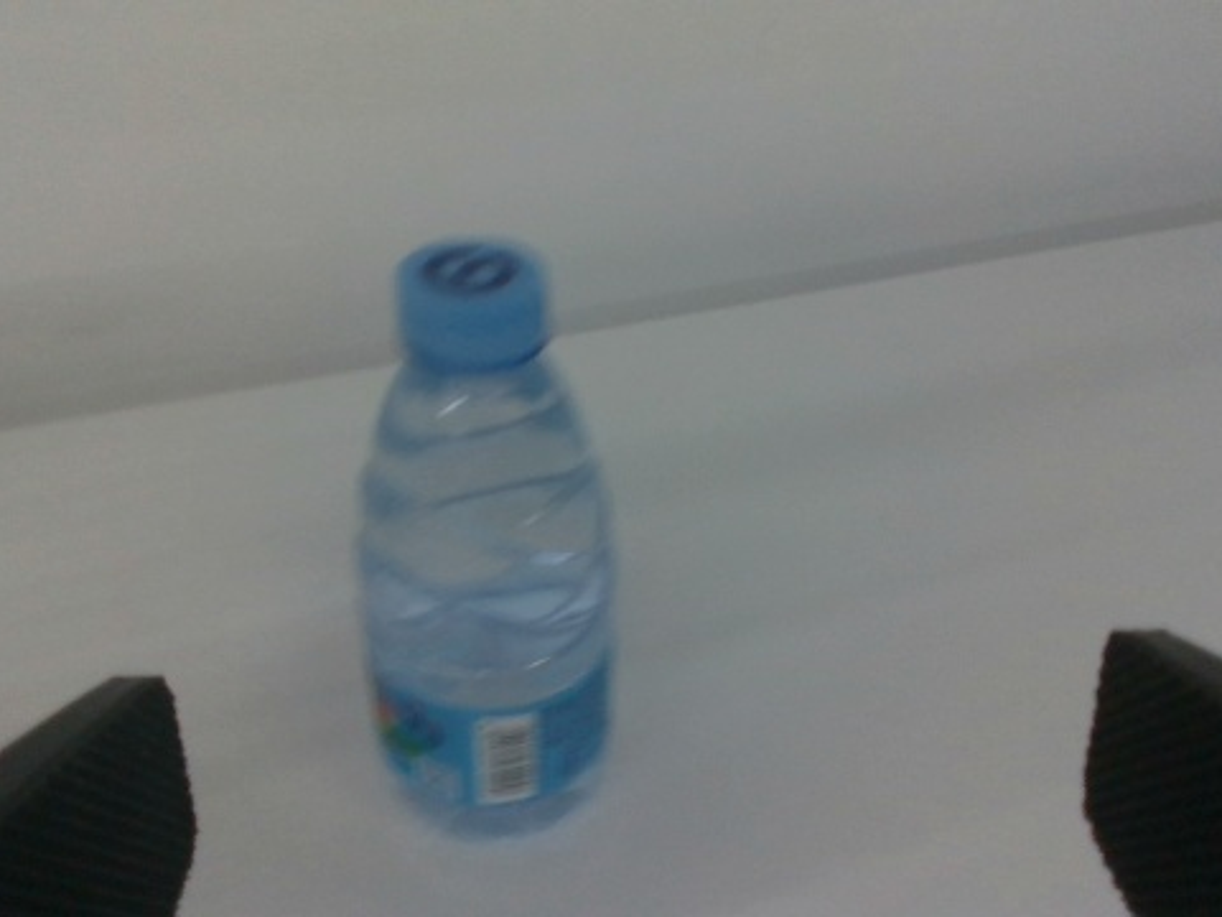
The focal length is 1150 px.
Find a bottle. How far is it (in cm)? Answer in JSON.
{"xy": [484, 551], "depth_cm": 26.3}
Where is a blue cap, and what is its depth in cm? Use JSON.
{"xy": [469, 281], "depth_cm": 24.1}
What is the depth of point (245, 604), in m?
0.388
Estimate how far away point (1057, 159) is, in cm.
63.3
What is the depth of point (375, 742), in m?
0.345
